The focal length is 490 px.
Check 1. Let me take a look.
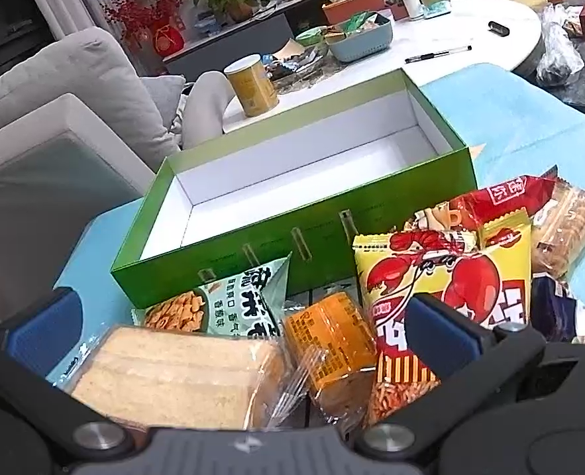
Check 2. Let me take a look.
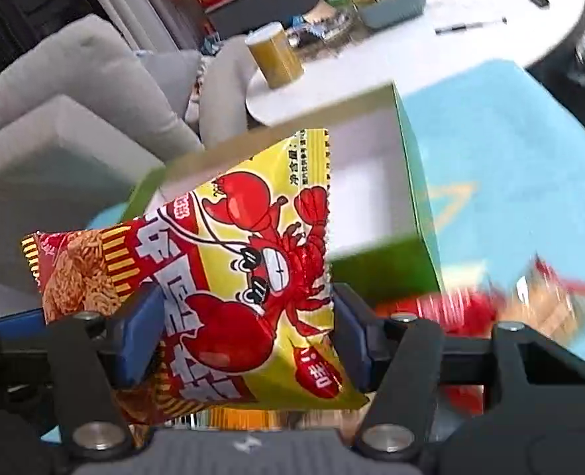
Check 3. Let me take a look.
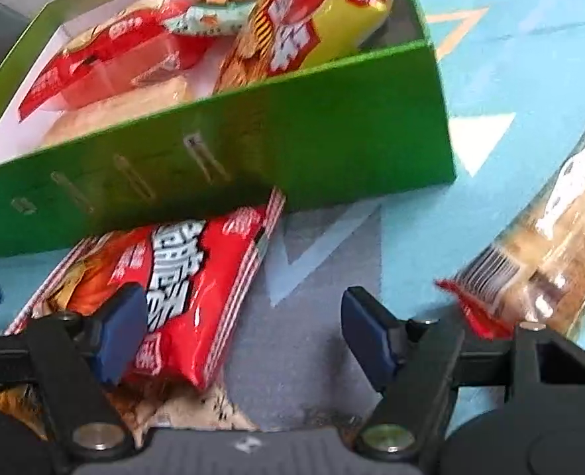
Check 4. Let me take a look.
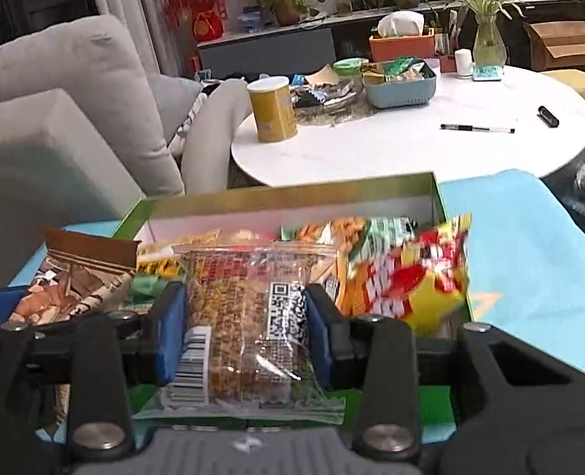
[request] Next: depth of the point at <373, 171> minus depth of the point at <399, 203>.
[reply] 36.7cm
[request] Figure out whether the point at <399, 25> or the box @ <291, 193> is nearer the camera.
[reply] The box @ <291, 193>
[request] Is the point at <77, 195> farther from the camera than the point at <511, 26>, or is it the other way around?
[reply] The point at <511, 26>
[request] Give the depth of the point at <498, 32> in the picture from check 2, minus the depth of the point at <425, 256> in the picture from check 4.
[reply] 45.8cm
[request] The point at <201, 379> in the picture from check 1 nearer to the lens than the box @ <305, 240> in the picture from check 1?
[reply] Yes
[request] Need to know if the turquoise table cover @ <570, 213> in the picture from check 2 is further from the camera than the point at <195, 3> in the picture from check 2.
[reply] No
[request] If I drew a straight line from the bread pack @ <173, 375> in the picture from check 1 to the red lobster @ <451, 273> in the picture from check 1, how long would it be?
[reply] 14.5cm
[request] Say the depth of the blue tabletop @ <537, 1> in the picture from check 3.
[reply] 23.2cm
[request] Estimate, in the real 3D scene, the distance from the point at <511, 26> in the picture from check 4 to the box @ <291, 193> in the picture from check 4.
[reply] 217.9cm
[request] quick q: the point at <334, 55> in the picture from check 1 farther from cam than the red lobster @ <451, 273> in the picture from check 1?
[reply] Yes
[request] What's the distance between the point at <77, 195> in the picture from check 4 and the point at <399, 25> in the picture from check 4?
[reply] 96.5cm
